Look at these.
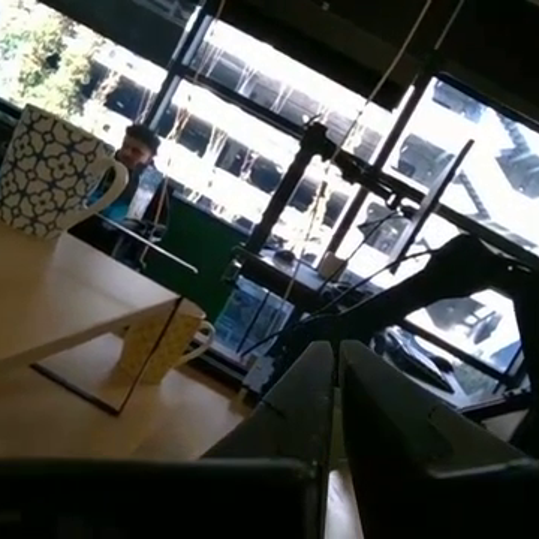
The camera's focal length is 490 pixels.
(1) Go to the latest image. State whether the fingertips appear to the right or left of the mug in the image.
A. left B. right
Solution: B.
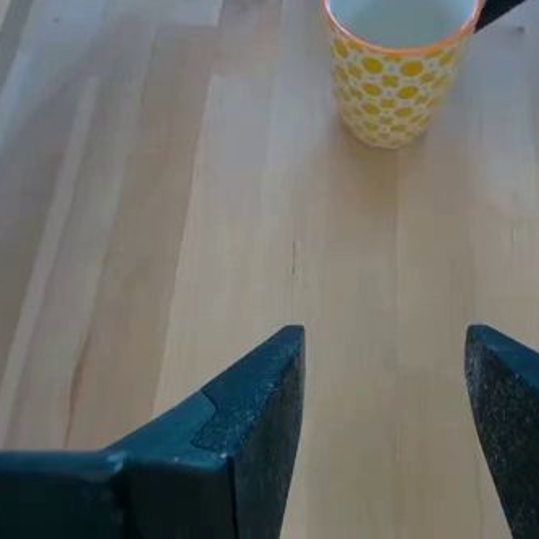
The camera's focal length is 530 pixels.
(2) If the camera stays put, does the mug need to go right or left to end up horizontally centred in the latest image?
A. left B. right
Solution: A.
